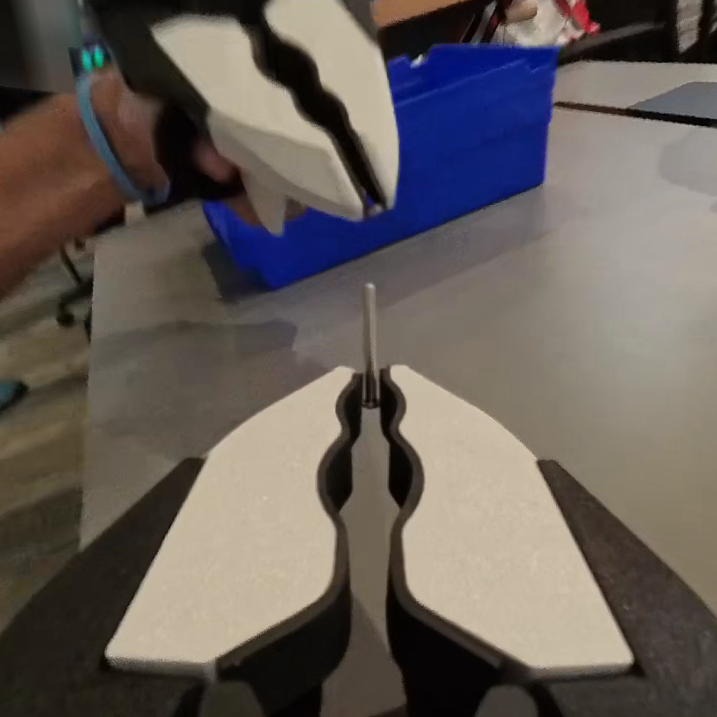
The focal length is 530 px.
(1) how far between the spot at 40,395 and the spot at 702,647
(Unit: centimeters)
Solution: Straight-line distance, the spot at 40,395 to the spot at 702,647: 232.3 centimeters.
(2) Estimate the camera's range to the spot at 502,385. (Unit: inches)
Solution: The camera sees the spot at 502,385 at a depth of 11.0 inches.
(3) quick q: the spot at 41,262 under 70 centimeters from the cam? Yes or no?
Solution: Yes
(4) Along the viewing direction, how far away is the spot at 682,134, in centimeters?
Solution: Seen from the camera, the spot at 682,134 lies at a depth of 51.2 centimeters.
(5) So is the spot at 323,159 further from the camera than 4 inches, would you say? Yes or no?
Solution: Yes
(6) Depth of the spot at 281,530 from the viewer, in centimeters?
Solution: Along the camera's viewing axis, the spot at 281,530 is 7.9 centimeters out.
